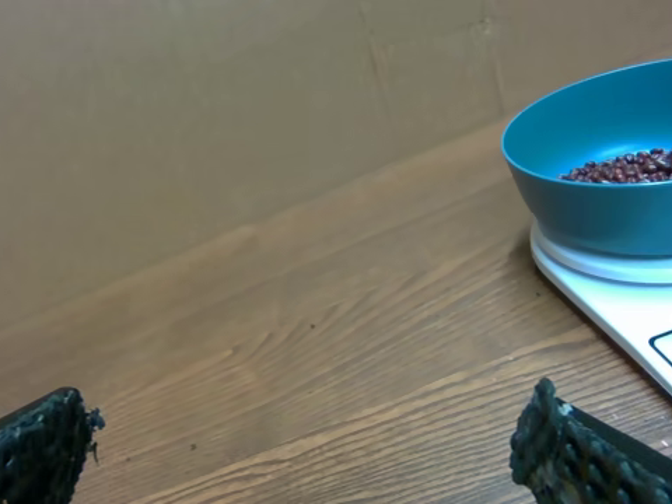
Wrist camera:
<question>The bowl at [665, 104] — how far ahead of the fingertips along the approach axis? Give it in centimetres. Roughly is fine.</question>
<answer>The bowl at [665, 104]: 27 cm.</answer>
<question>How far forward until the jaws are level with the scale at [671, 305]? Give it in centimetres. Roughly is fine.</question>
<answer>Approx. 14 cm.</answer>
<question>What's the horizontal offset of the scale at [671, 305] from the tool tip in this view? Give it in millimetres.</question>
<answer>I'd say 202 mm right.</answer>
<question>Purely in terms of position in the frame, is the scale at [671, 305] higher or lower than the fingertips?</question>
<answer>The scale at [671, 305] is higher in the frame.</answer>
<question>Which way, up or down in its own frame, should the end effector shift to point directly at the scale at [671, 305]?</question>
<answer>The gripper should go down.</answer>
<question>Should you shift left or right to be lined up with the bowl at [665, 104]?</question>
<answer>I'm going with right.</answer>
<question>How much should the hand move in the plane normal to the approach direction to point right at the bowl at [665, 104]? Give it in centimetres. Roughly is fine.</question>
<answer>Go 25 cm right and 3 cm up.</answer>
